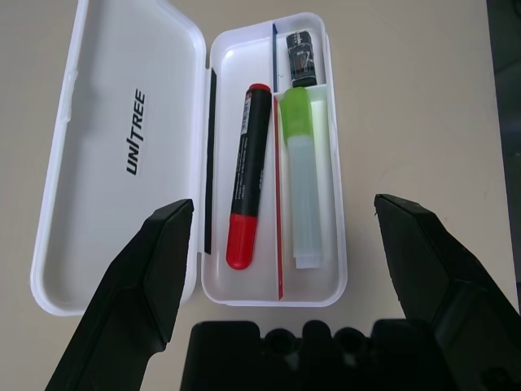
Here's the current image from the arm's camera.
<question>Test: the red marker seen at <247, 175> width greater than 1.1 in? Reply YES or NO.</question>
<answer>NO.</answer>
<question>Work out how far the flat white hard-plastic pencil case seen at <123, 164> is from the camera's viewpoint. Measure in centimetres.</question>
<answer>17.9 cm from the camera.</answer>
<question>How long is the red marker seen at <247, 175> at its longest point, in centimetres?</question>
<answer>Probably 12.6 cm.</answer>
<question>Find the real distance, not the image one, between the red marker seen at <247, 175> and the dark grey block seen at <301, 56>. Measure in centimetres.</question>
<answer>Estimated: 9.5 cm.</answer>
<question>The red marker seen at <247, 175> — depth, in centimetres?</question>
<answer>Around 20.7 cm.</answer>
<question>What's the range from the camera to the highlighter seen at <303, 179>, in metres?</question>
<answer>Roughly 0.202 m.</answer>
